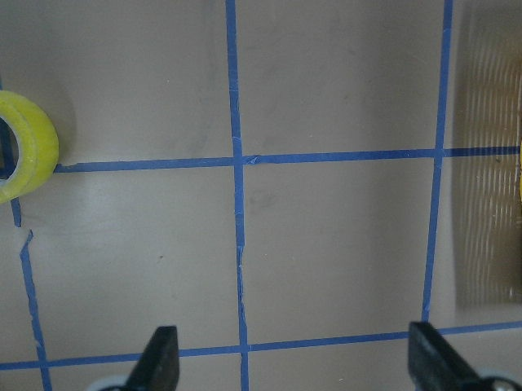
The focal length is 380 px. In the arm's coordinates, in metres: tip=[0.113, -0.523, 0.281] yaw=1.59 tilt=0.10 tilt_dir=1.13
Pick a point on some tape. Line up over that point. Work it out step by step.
Tape: at (31, 126)
Where the gripper would land: (250, 207)
Offset right in the image ≈ -0.209 m
Offset up in the image ≈ 0.095 m
Image right, in the arm's axes = (cos(yaw), sin(yaw)) = (cos(1.59), sin(1.59)) = (-0.019, 1.000)
Image up, in the arm's axes = (-sin(yaw), cos(yaw)) = (-1.000, -0.019)
Move = offset right × image right + offset up × image up = -0.209 × (-0.019, 1.000) + 0.095 × (-1.000, -0.019) = (-0.091, -0.211) m
Goal = tip + move = (0.113, -0.523) + (-0.091, -0.211) = (0.022, -0.734) m
Distance to move = √((-0.091)² + (-0.211)²) = 0.230 m
Lined up already (within 0.02 m)? 0.230 ≥ 0.02, so no
